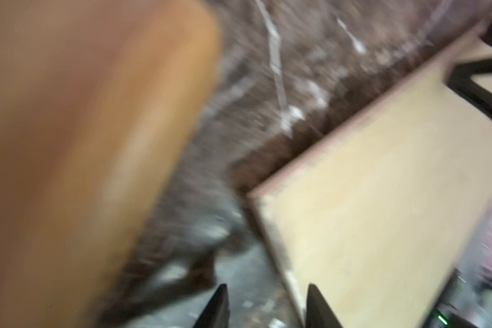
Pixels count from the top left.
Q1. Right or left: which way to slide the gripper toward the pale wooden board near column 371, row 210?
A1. right

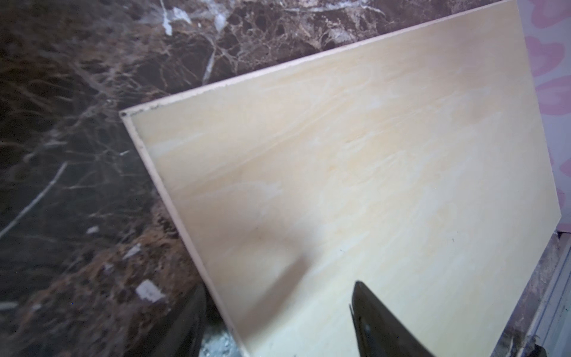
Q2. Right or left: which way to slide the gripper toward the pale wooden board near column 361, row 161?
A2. right

